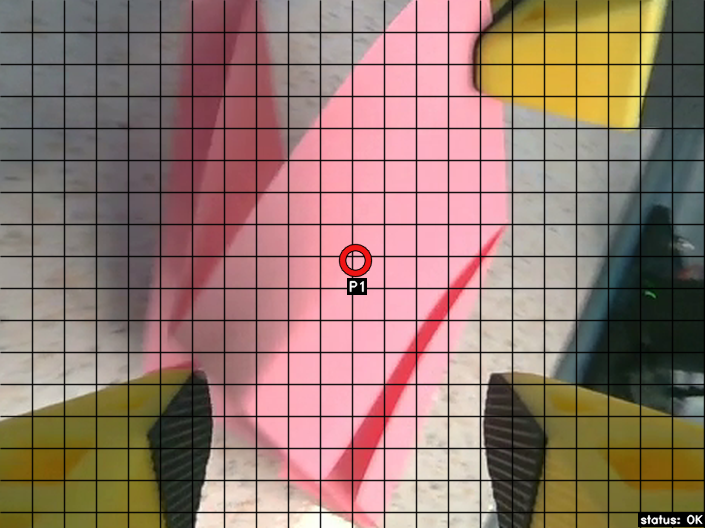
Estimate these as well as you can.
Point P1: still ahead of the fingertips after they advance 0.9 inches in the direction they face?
yep
